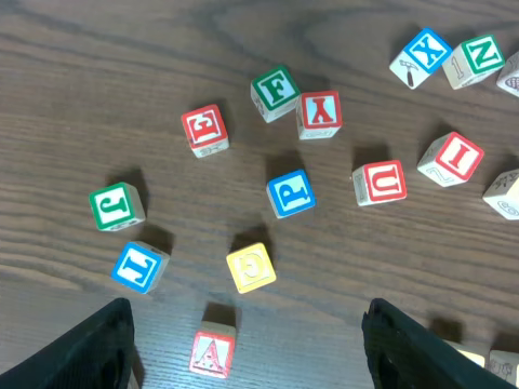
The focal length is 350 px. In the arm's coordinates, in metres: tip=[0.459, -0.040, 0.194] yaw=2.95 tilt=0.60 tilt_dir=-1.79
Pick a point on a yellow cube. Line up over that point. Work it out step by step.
Yellow cube: pixel (249, 263)
Spot straight below the gripper: (239, 272)
Gap right in the picture ≈ 0.007 m
Gap up in the picture ≈ 0.007 m
Picture right, in the arm's axes = (cos(yaw), sin(yaw)) = (cos(2.95), sin(2.95)) = (-0.982, 0.190)
Picture up, in the arm's axes = (-sin(yaw), cos(yaw)) = (-0.190, -0.982)
Move = gap right · picture right + gap up · picture up = 0.007 · (-0.982, 0.190) + 0.007 · (-0.190, -0.982) = (-0.008, -0.006) m
Target = tip + move = (0.459, -0.040) + (-0.008, -0.006) = (0.451, -0.046) m
Length of the move = √((-0.008)² + (-0.006)²) = 0.010 m
Lined up before the move (within 0.02 m)? 0.010 < 0.02, so yes
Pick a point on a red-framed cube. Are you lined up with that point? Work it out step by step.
Red-framed cube: pixel (203, 123)
Spot straight below the gripper: (239, 272)
Gap right in the picture ≈ -0.029 m
Gap up in the picture ≈ 0.115 m
Picture right, in the arm's axes = (cos(yaw), sin(yaw)) = (cos(2.95), sin(2.95)) = (-0.982, 0.190)
Picture up, in the arm's axes = (-sin(yaw), cos(yaw)) = (-0.190, -0.982)
Move = gap right · picture right + gap up · picture up = -0.029 · (-0.982, 0.190) + 0.115 · (-0.190, -0.982) = (0.007, -0.118) m
Target = tip + move = (0.459, -0.040) + (0.007, -0.118) = (0.466, -0.158) m
Length of the move = √(0.007² + (-0.118)²) = 0.118 m
Lined up (within 0.02 m)? 0.118 ≥ 0.02, so no
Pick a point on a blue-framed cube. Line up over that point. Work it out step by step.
Blue-framed cube: pixel (290, 190)
Spot straight below the gripper: (239, 272)
Gap right in the picture ≈ 0.038 m
Gap up in the picture ≈ 0.062 m
Picture right, in the arm's axes = (cos(yaw), sin(yaw)) = (cos(2.95), sin(2.95)) = (-0.982, 0.190)
Picture up, in the arm's axes = (-sin(yaw), cos(yaw)) = (-0.190, -0.982)
Move = gap right · picture right + gap up · picture up = 0.038 · (-0.982, 0.190) + 0.062 · (-0.190, -0.982) = (-0.049, -0.054) m
Target = tip + move = (0.459, -0.040) + (-0.049, -0.054) = (0.410, -0.094) m
Length of the move = √((-0.049)² + (-0.054)²) = 0.073 m
Lined up before the move (within 0.02 m)? 0.073 ≥ 0.02, so no
